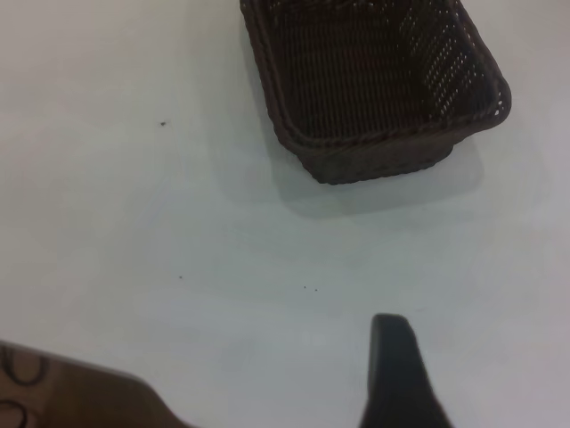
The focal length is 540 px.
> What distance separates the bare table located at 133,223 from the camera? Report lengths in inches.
About 20.0 in.
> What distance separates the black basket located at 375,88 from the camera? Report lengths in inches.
About 22.3 in.
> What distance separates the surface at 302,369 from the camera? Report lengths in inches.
About 17.2 in.
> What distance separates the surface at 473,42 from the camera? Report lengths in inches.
About 18.7 in.
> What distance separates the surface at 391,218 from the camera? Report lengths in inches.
About 20.2 in.
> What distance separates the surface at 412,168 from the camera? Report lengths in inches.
About 20.4 in.
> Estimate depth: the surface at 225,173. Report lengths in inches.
About 21.2 in.
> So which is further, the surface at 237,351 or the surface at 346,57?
The surface at 346,57.
